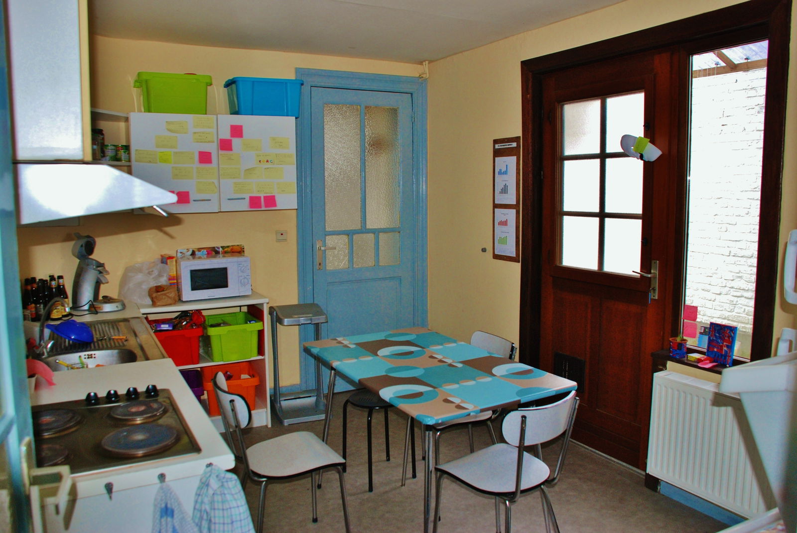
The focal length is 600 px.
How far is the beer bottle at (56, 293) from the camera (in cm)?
307.0
